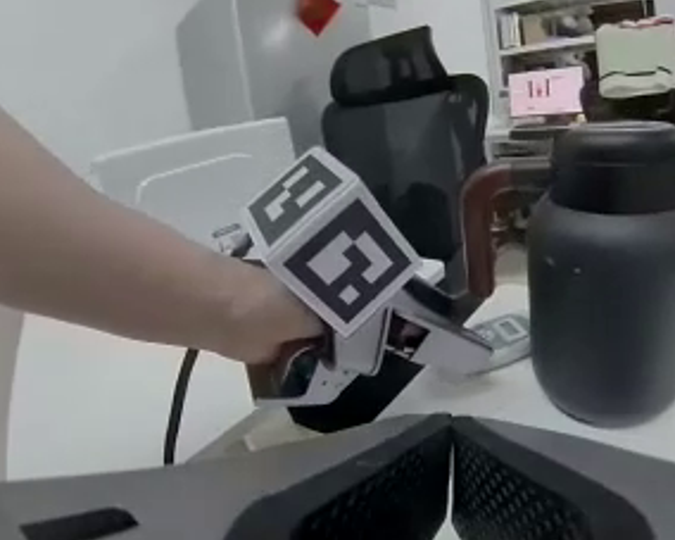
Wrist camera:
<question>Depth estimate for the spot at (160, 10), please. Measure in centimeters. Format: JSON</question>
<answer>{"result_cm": 114.1}</answer>
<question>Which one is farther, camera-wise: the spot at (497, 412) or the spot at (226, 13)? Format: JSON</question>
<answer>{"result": "spot at (226, 13)"}</answer>
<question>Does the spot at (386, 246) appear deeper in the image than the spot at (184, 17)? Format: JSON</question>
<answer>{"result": false}</answer>
